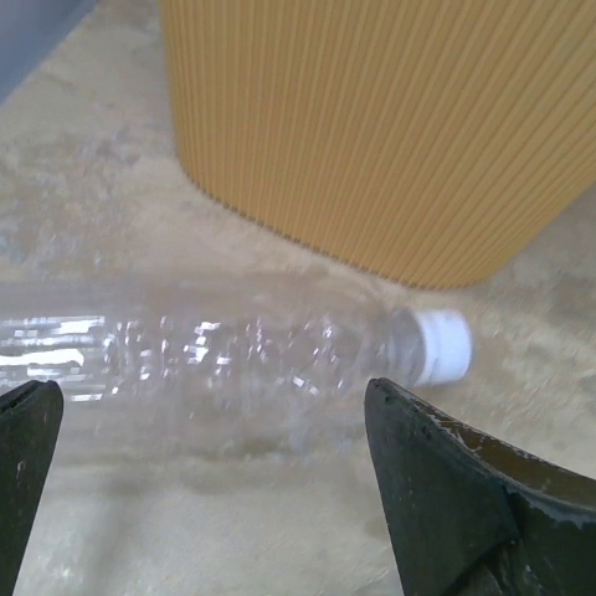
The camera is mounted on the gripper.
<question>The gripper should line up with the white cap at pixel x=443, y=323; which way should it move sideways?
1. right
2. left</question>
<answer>1.</answer>
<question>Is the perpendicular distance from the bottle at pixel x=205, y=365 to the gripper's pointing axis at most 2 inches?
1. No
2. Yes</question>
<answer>2.</answer>
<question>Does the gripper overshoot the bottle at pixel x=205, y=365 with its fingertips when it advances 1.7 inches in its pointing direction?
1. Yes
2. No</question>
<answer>1.</answer>
